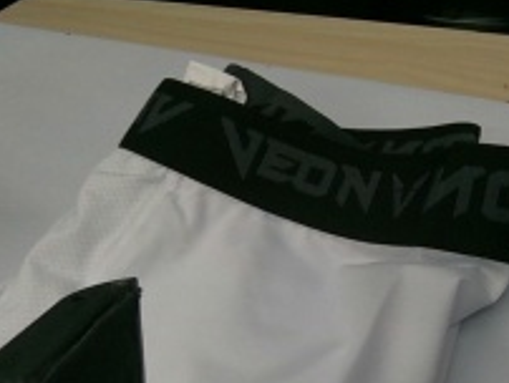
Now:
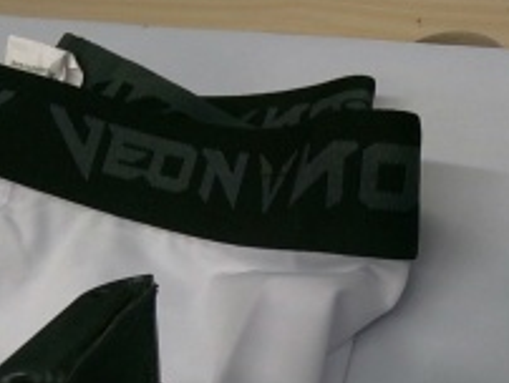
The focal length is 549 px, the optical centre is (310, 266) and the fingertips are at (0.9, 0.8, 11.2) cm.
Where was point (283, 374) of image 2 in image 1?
[410, 343]
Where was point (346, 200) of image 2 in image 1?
[470, 212]
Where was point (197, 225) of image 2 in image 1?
[332, 224]
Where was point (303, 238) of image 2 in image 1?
[433, 238]
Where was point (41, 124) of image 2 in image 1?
[212, 131]
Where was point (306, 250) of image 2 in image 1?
[434, 248]
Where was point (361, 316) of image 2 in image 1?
[470, 304]
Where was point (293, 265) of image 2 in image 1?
[420, 259]
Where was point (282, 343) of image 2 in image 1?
[414, 317]
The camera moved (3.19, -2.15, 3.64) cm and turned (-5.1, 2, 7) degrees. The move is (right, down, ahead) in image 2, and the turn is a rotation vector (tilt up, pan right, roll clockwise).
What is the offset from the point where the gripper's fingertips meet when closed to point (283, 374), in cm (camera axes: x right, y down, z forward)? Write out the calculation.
Match in image 1: (410, 343)
Lens distortion: small
Corrected for the turn = (410, 343) rotated by (5.1, -2, -7) degrees = (395, 282)
Shift in x = 395 - 283 = 112 px
Pixels from centre = 395 - 310 = 85 px
Depth = (focal length * move right - pixels from centre * move ahead) / shift = (549 * 3.19 - 85 * 3.64) / 112 = (1751.31 - 309.4) / 112 = 1441.91 / 112 = 12.9 cm
Right of the camera = (x - centre x) * depth / focal length = (283 - 310) * 12.9 / 549 = -0.6 cm
Down from the camera = (y - centre y) * depth / focal length = (374 - 266) * 12.9 / 549 = 2.5 cm
From the fingertips = (right, down, depth) - fingertips = (-0.6, 2.5, 12.9) - (0.9, 0.8, 11.2) = (-1.5, 1.7, 1.7) cm
Is that point where the fingertips would close? no
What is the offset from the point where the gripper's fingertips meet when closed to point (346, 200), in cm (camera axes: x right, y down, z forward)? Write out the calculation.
Match in image 1: (470, 212)
Lens distortion: small
Corrected for the turn = (470, 212) rotated by (5.1, -2, -7) degrees = (441, 145)
Shift in x = 441 - 346 = 95 px
Pixels from centre = 441 - 310 = 131 px
Depth = (focal length * move right - pixels from centre * move ahead) / shift = (549 * 3.19 - 131 * 3.64) / 95 = (1751.31 - 476.84) / 95 = 1274.47 / 95 = 13.4 cm
Right of the camera = (x - centre x) * depth / focal length = (346 - 310) * 13.4 / 549 = 0.9 cm
Down from the camera = (y - centre y) * depth / focal length = (200 - 266) * 13.4 / 549 = -1.6 cm
From the fingertips = (right, down, depth) - fingertips = (0.9, -1.6, 13.4) - (0.9, 0.8, 11.2) = (0.0, -2.4, 2.2) cm
Is that point where the fingertips would close? no
